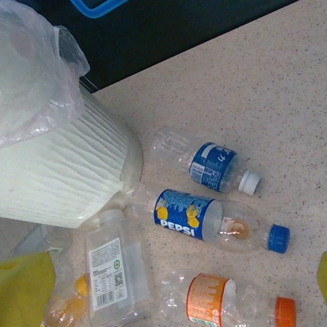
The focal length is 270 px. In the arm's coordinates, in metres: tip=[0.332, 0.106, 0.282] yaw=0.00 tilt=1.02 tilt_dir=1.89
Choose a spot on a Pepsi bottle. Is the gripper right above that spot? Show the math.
Pepsi bottle: pixel (200, 218)
Where the gripper would land: (291, 292)
Error right in the picture ≈ -0.084 m
Error up in the picture ≈ 0.084 m
Picture right, in the arm's axes = (cos(yaw), sin(yaw)) = (cos(0.00), sin(0.00)) = (1.000, 0.000)
Picture up, in the arm's axes = (-sin(yaw), cos(yaw)) = (0.000, 1.000)
Move = error right · picture right + error up · picture up = -0.084 · (1.000, 0.000) + 0.084 · (0.000, 1.000) = (-0.084, 0.084) m
Goal = tip + move = (0.332, 0.106) + (-0.084, 0.084) = (0.248, 0.190) m
Distance to move = √((-0.084)² + 0.084²) = 0.119 m
Lined up (within 0.02 m)? 0.119 ≥ 0.02, so no
